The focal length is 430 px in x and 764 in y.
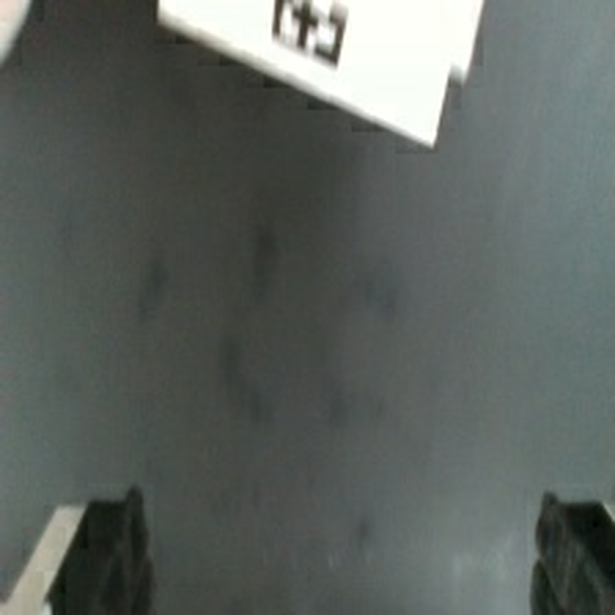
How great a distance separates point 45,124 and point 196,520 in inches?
3.87

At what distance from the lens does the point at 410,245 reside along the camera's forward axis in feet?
0.502

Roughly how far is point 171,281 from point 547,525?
12.2 centimetres

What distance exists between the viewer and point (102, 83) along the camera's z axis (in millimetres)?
139

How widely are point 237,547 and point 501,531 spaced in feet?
0.360

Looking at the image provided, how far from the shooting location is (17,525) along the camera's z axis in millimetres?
176

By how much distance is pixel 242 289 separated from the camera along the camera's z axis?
0.155 m

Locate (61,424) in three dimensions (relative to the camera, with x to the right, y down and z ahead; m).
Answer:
(-0.095, 0.026, 0.166)

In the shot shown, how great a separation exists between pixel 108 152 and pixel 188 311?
0.039 m

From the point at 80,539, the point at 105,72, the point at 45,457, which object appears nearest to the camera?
the point at 80,539

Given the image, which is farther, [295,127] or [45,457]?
[45,457]

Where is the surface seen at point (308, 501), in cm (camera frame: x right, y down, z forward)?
(-0.1, 4.5, 17.6)

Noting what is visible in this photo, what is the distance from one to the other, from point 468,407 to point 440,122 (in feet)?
0.210

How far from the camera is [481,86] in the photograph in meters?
0.141

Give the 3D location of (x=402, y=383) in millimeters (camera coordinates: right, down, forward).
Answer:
(34, 17, 165)

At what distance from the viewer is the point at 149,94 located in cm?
14.0

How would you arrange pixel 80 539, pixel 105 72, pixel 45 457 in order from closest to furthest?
1. pixel 80 539
2. pixel 105 72
3. pixel 45 457

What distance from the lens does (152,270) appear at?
153mm

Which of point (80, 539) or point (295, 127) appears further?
point (295, 127)

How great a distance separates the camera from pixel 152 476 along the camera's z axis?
0.172 meters

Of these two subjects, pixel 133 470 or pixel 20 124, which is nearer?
pixel 20 124

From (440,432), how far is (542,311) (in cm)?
4.5

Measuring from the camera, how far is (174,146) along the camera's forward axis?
0.144m
